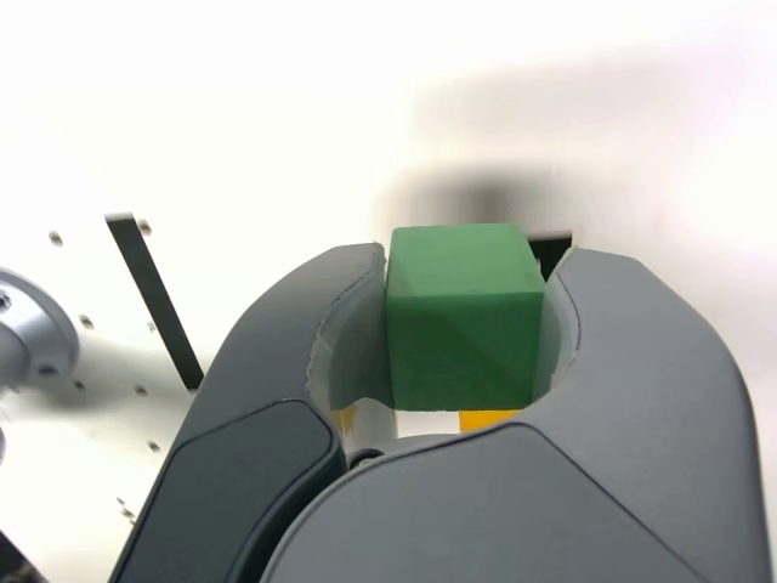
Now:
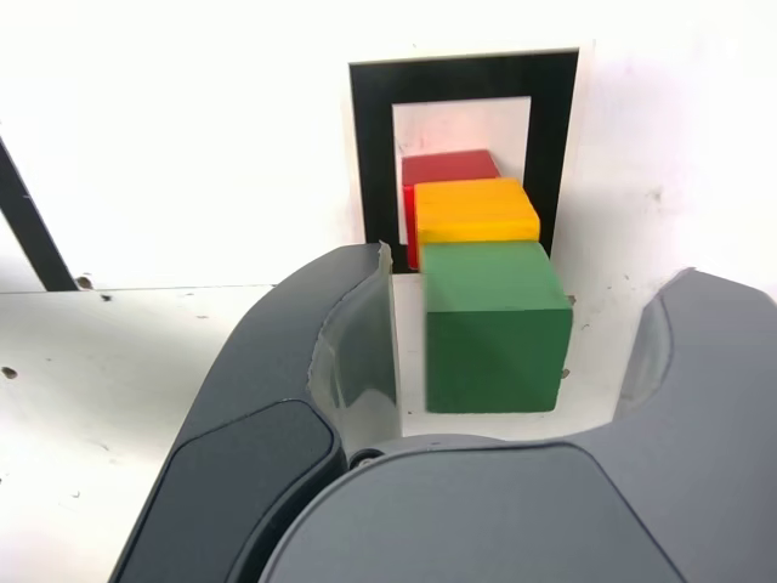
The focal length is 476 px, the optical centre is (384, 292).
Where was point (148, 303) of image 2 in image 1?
hidden
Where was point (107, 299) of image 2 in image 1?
hidden
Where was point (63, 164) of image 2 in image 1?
[209, 313]
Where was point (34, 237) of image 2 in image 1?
[184, 358]
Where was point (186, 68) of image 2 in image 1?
[299, 255]
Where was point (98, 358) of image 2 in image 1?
hidden
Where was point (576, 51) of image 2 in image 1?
[569, 237]
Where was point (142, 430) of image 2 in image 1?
hidden
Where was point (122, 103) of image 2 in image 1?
[253, 276]
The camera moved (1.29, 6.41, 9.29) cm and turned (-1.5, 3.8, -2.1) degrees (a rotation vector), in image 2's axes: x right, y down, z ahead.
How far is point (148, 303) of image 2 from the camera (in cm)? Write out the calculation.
In image 1: hidden, so can't triangulate
Estimated depth ≈ 27.5 cm
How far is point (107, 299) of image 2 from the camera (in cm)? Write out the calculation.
In image 1: hidden, so can't triangulate
Estimated depth ≈ 27.5 cm
